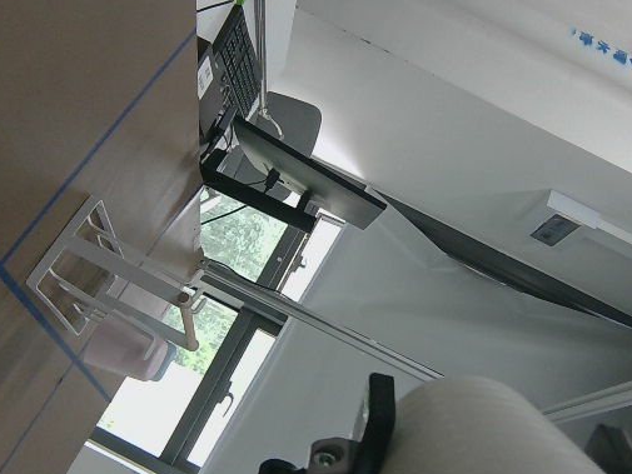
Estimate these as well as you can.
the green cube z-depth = no green cube visible
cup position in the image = <513, 464>
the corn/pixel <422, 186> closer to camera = no corn visible
